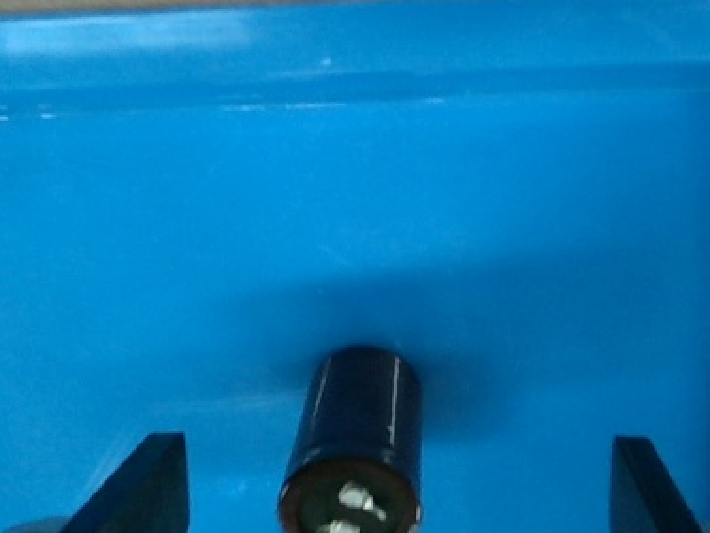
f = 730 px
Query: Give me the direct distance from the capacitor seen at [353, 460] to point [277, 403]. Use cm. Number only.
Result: 5.4
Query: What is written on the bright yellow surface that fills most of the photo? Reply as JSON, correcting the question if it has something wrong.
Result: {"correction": "The surface is blue, not yellow.", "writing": "none visible"}
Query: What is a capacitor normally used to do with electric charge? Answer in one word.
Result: Store
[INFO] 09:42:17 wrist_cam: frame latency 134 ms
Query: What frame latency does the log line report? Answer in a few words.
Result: 134 ms
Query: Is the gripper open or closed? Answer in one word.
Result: Open
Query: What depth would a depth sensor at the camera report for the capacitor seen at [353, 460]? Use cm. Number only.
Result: 15.3
